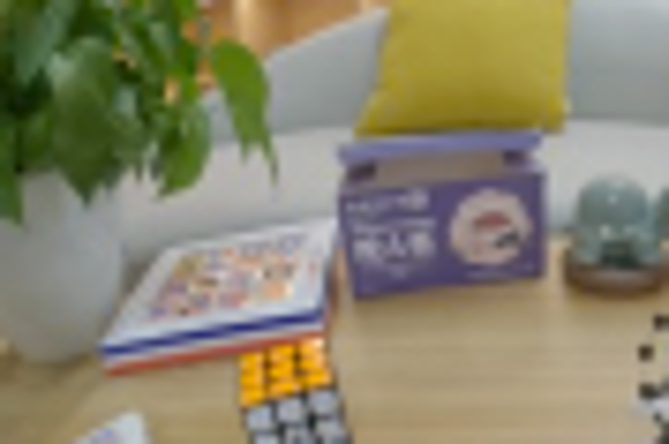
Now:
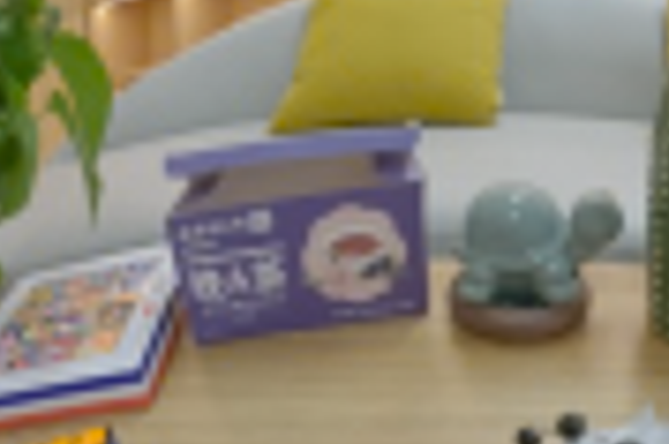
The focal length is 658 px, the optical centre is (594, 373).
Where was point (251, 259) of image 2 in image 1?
[408, 230]
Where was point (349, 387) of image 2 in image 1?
[491, 326]
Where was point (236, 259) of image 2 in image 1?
[395, 229]
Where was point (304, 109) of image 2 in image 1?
[388, 115]
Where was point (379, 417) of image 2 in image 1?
[519, 345]
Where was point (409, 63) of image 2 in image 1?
[483, 75]
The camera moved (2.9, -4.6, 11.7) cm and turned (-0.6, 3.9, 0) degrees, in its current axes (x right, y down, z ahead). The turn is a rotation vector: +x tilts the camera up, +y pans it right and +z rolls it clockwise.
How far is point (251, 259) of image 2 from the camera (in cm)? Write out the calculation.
Match in image 1: (408, 230)
Lens distortion: too large to triangulate
Depth ≈ 34.8 cm
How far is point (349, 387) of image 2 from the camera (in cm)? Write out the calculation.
Match in image 1: (491, 326)
Lens distortion: too large to triangulate
Depth ≈ 34.1 cm
